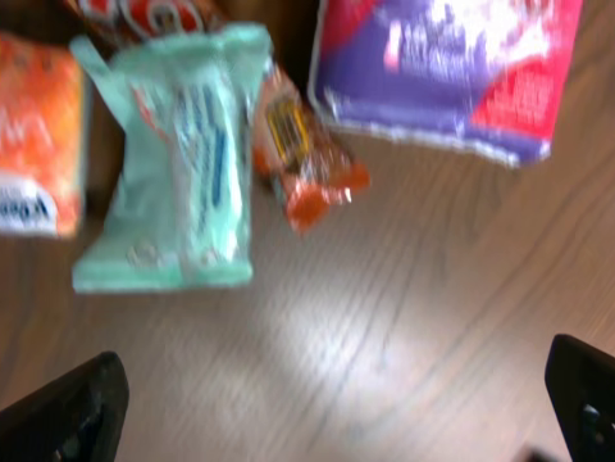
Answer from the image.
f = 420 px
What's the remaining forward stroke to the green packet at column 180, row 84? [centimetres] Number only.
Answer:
10.5
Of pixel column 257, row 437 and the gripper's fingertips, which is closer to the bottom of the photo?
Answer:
pixel column 257, row 437
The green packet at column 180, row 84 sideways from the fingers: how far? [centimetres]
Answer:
5.9 left
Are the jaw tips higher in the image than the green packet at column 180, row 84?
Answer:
no
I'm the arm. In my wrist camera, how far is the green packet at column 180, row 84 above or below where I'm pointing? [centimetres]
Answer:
5.5 up
